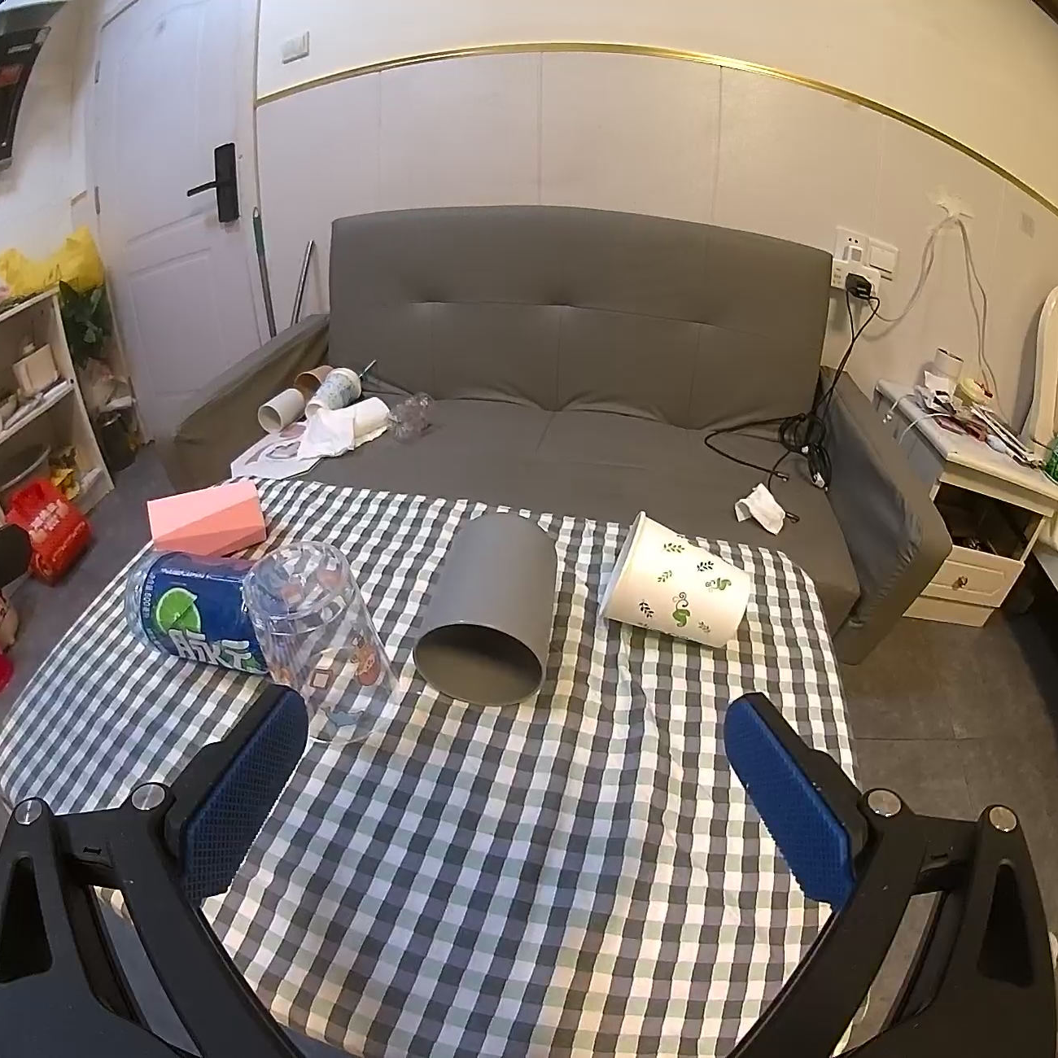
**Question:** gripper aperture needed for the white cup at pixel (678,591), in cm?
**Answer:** Something like 5.6 centimeters.

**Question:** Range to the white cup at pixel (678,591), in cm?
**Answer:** 28.1 centimeters or so.

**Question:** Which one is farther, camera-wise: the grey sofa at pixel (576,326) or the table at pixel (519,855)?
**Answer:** The grey sofa is deeper.

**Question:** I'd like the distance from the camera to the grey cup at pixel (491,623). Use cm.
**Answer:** That's 23.9 centimeters.

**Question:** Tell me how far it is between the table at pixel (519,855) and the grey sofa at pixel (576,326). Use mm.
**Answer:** I'd say 996 millimeters.

